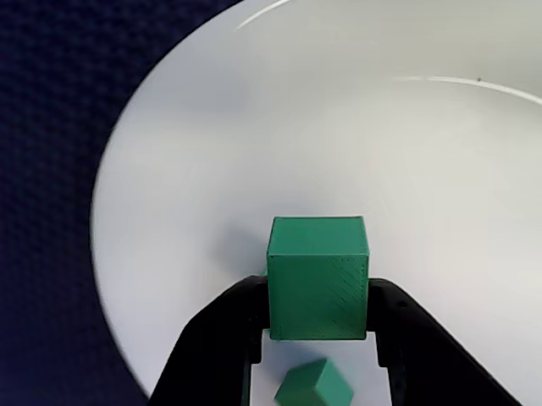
Checking: how far is the point at x=437, y=308 from my camera right now? Round it. Write numbers in words.
eighteen centimetres
Distance of the point at x=403, y=270 from the lens? Round it. Write numbers in words.
eighteen centimetres
Depth to the point at x=377, y=272, please. Round it. Write numbers in words.
eighteen centimetres
How far apart are the point at x=437, y=308 and the point at x=377, y=272 in real space, point to point? Round it. Write numbers in words.
three centimetres
